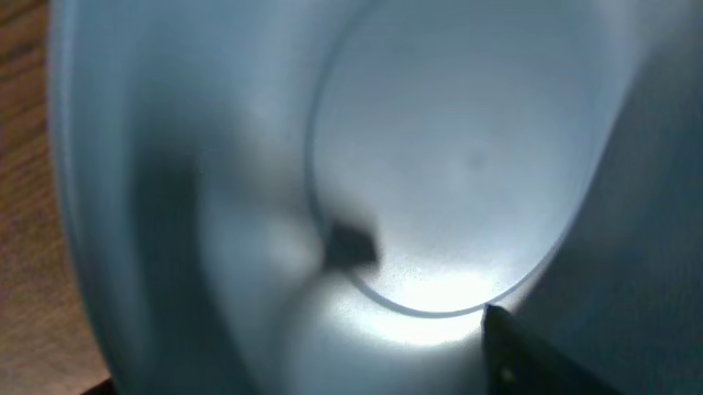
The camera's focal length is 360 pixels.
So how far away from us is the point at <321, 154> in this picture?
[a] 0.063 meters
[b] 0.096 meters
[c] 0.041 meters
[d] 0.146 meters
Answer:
b
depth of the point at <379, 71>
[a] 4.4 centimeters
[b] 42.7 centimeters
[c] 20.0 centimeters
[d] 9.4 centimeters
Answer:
d
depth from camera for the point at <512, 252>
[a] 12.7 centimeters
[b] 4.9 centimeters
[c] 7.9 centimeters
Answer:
a
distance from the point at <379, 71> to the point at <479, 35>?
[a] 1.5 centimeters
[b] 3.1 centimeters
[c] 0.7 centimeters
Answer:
b
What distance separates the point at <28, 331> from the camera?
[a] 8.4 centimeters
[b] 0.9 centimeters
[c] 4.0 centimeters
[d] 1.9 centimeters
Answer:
a
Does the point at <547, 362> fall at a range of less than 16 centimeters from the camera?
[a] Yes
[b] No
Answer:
a
